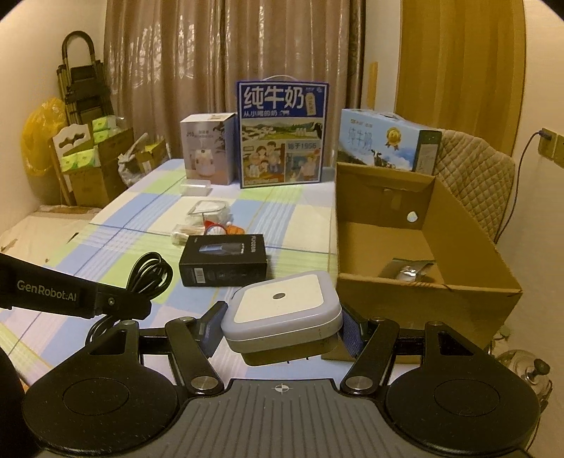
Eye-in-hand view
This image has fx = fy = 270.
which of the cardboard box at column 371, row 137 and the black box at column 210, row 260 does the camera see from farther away The cardboard box.
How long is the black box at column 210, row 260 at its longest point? 0.126 m.
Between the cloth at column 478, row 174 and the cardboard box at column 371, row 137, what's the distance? 0.417 m.
